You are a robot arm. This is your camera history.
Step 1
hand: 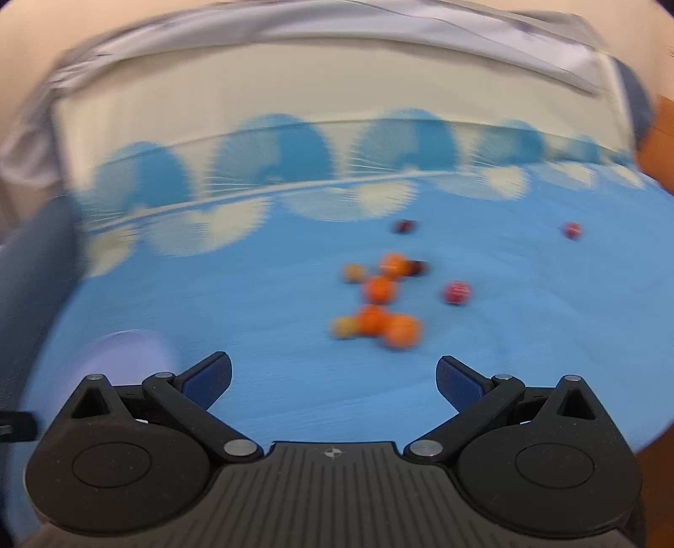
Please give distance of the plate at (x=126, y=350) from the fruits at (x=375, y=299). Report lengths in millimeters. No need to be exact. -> 343
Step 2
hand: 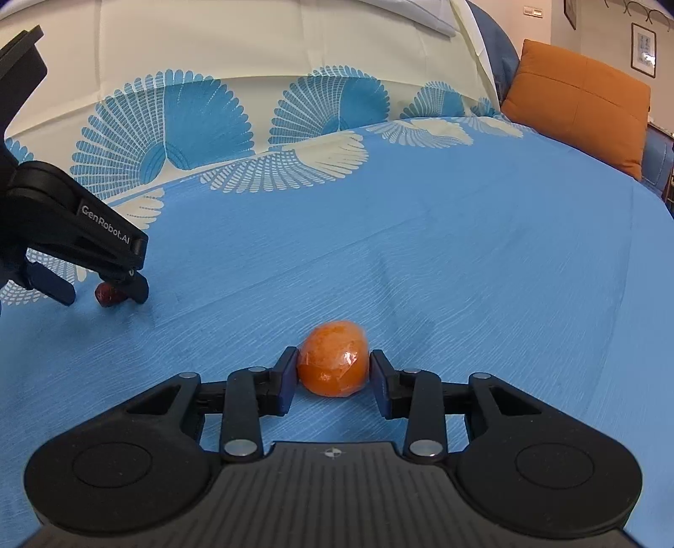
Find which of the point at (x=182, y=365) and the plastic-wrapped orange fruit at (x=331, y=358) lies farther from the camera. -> point at (x=182, y=365)
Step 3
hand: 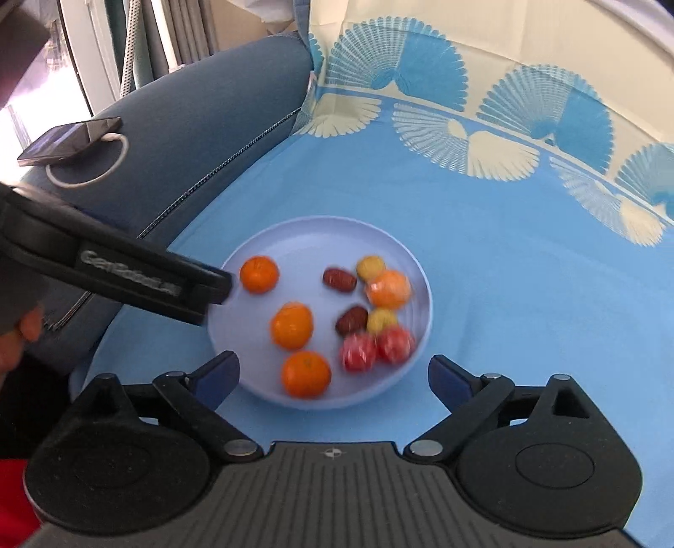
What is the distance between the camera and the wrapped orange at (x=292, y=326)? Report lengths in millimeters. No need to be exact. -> 250
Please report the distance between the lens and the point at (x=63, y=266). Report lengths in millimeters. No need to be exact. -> 74
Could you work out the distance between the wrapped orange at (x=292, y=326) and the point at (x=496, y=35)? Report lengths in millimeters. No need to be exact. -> 556
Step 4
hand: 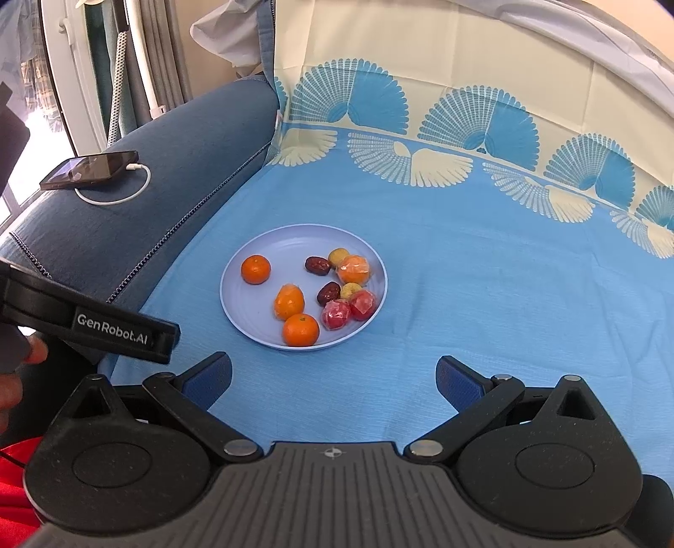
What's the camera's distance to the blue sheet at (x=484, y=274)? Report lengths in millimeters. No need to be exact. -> 402
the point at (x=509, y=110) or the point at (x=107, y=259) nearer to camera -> point at (x=107, y=259)
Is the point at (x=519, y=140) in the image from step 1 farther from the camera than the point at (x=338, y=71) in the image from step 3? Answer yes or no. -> yes
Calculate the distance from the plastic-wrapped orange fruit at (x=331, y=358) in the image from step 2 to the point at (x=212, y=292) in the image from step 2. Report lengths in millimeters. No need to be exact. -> 116
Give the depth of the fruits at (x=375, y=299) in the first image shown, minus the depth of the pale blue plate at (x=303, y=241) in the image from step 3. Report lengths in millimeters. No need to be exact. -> 73
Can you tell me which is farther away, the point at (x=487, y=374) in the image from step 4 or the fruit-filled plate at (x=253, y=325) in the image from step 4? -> fruit-filled plate at (x=253, y=325) in the image from step 4
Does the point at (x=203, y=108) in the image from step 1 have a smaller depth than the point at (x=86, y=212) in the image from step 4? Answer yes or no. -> no
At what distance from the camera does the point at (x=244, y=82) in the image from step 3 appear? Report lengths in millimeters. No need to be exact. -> 392
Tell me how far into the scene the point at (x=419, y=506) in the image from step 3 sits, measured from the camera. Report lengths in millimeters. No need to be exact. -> 41
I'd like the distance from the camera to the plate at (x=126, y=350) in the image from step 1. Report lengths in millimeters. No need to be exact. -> 350
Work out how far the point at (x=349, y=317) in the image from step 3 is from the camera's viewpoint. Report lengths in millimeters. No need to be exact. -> 266
